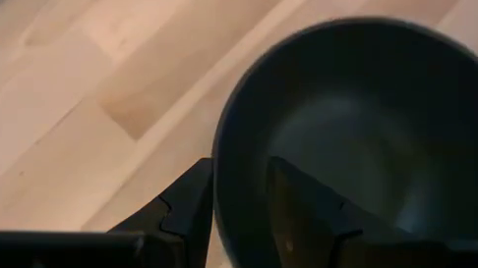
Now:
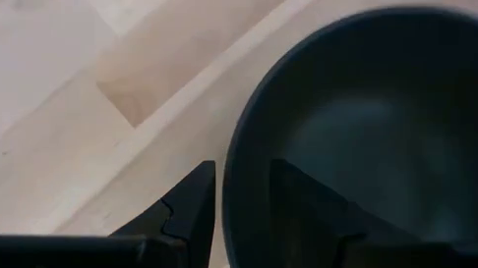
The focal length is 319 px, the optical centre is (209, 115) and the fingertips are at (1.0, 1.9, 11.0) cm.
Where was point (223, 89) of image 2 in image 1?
[213, 101]
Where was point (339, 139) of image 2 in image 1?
[315, 135]
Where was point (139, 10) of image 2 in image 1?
[133, 40]
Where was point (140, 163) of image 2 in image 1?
[142, 172]
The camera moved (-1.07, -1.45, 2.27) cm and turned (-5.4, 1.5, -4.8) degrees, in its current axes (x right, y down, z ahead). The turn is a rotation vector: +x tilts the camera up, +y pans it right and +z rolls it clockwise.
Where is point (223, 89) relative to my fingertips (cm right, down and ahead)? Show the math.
Match in image 1: (213, 101)
Lens distortion: small
With the camera's turn undone = (213, 101) rotated by (5.4, -1.5, 4.8) degrees = (207, 71)
Parallax in y = 71 - 89 = -18 px
Pixels from centre = 71 - 115 = -44 px
Depth = (focal length × move down - pixels from centre × move ahead) / parallax = (319 × (-1.45) - (-44) × 2.27) / (-18) = (-462.55 - (-99.88)) / (-18) = -362.67 / (-18) = 20.1 cm
Right of the camera = (x - centre x) × depth / focal length = (223 - 209) × 20.1 / 319 = 0.9 cm
Down from the camera = (y - centre y) × depth / focal length = (89 - 115) × 20.1 / 319 = -1.6 cm
Offset = (right, down, depth) - fingertips = (0.9, -1.6, 20.1) - (1.0, 1.9, 11.0) = (-0.1, -3.5, 9.1) cm
If I closed now, would that point be between the fingertips? no
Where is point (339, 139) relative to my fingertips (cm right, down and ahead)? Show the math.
Match in image 1: (315, 135)
Lens distortion: small
With the camera's turn undone = (315, 135) rotated by (5.4, -1.5, 4.8) degrees = (305, 113)
Parallax in x = 305 - 339 = -34 px
Pixels from centre = 305 - 209 = 96 px
Depth = (focal length × move right - pixels from centre × move ahead) / parallax = (319 × (-1.07) - 96 × 2.27) / (-34) = (-341.33 - 217.92) / (-34) = -559.25 / (-34) = 16.4 cm
Right of the camera = (x - centre x) × depth / focal length = (339 - 209) × 16.4 / 319 = 6.7 cm
Down from the camera = (y - centre y) × depth / focal length = (139 - 115) × 16.4 / 319 = 1.2 cm
Offset = (right, down, depth) - fingertips = (6.7, 1.2, 16.4) - (1.0, 1.9, 11.0) = (5.7, -0.7, 5.4) cm
If I closed now, would that point be between the fingertips? no
